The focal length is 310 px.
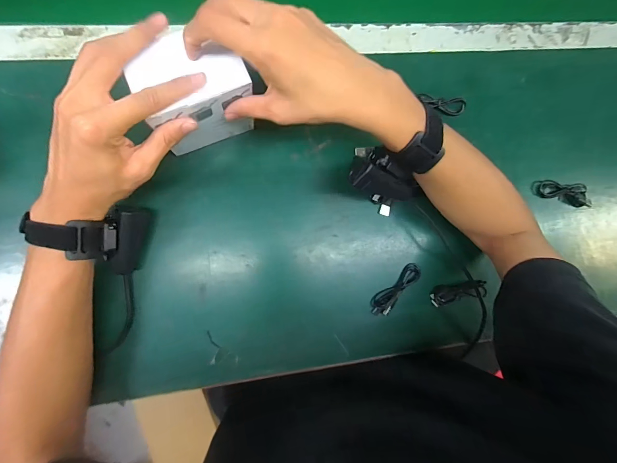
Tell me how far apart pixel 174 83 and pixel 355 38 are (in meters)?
0.266

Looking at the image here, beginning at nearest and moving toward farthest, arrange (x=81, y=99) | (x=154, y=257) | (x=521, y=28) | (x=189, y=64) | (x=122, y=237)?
(x=81, y=99), (x=189, y=64), (x=122, y=237), (x=154, y=257), (x=521, y=28)

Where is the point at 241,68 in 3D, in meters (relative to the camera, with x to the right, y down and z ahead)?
(-0.060, -0.144, 0.277)

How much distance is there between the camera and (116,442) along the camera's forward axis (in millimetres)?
945

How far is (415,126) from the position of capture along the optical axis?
27.7 cm

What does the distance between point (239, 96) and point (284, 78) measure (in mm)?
66

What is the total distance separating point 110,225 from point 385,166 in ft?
0.926

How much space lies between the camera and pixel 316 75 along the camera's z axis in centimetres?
24.4

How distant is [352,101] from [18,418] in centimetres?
39.4

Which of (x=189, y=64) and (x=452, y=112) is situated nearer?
(x=189, y=64)

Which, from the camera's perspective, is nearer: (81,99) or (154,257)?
(81,99)

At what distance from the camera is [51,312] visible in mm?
272

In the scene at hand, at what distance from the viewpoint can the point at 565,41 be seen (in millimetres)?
451

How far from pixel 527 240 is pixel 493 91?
236mm

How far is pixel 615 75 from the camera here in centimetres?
47.9

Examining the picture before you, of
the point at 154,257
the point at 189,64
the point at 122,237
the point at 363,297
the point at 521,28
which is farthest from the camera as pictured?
the point at 521,28

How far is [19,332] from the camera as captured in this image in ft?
0.882

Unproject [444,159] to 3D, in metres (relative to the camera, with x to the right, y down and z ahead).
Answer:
(0.138, -0.074, 0.316)

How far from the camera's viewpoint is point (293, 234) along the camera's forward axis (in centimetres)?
39.3

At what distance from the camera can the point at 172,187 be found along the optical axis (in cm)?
36.1

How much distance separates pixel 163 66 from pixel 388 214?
0.290 meters

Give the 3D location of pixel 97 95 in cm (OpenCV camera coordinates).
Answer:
(-16.7, -10.8, 24.6)

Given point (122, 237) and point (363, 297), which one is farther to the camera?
point (363, 297)
